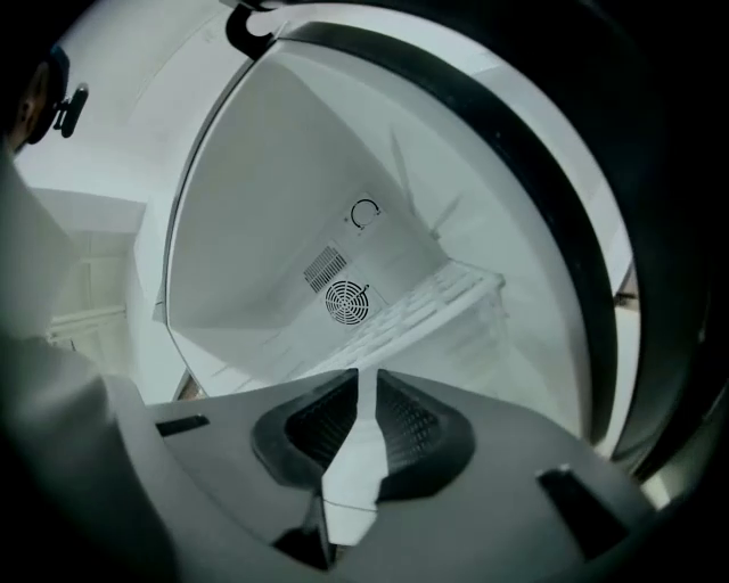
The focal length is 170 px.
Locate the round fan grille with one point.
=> 345,302
